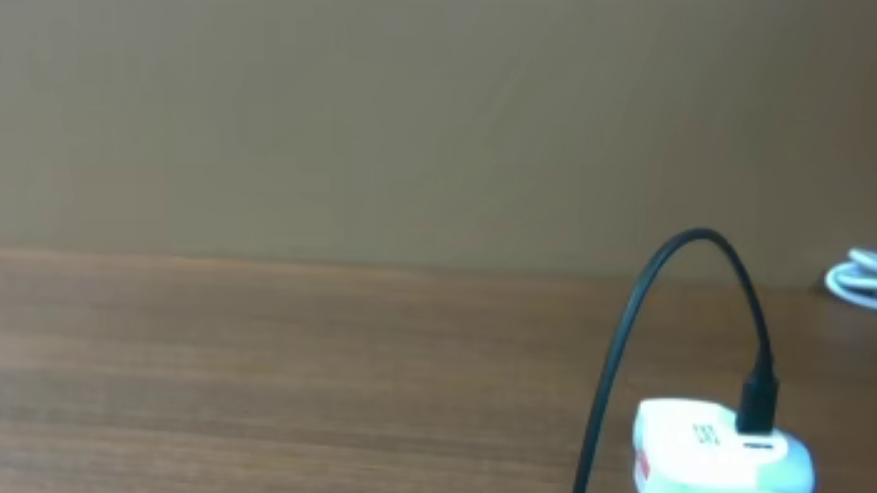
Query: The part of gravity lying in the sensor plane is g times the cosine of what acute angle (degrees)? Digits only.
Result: 22
